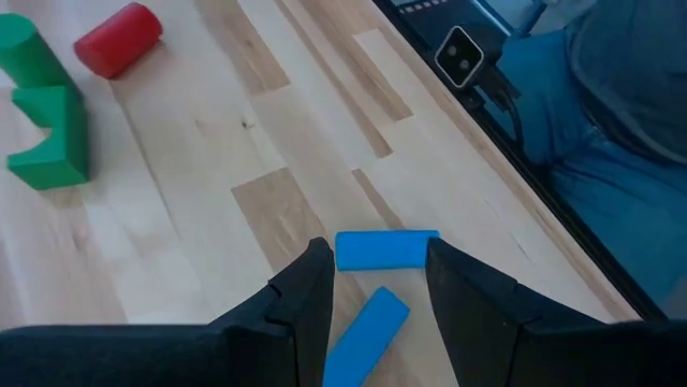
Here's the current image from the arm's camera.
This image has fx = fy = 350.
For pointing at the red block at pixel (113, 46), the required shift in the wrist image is up.
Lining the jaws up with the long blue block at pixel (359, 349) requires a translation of 0.3 centimeters left and 10.1 centimeters down.
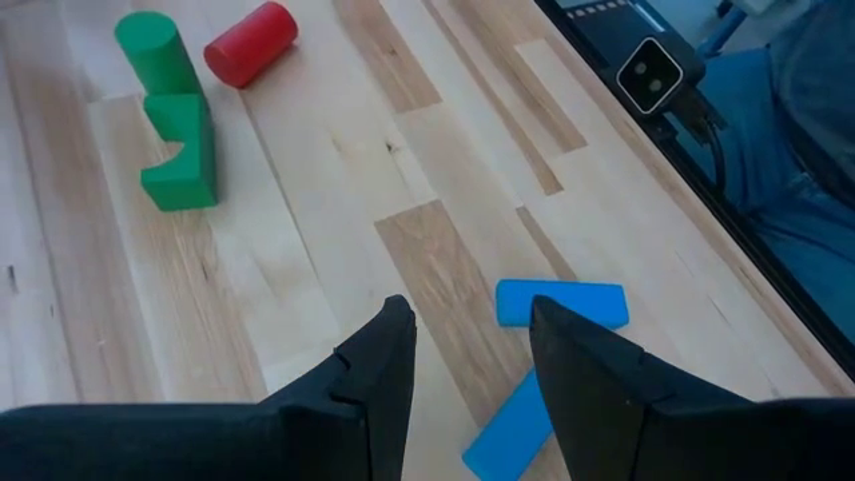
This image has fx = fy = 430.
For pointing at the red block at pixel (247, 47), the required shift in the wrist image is up.
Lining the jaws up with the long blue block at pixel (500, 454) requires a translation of 2.2 centimeters right and 10.9 centimeters down.
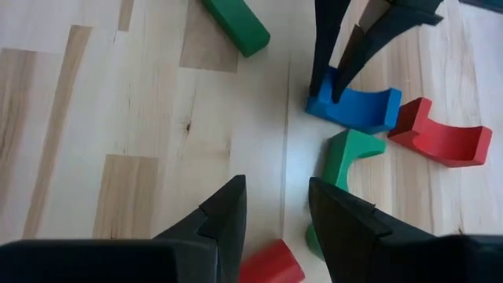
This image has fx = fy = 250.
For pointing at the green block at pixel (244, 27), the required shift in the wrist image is up.
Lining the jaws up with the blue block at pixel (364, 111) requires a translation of 7.2 centimeters right and 0.9 centimeters up.
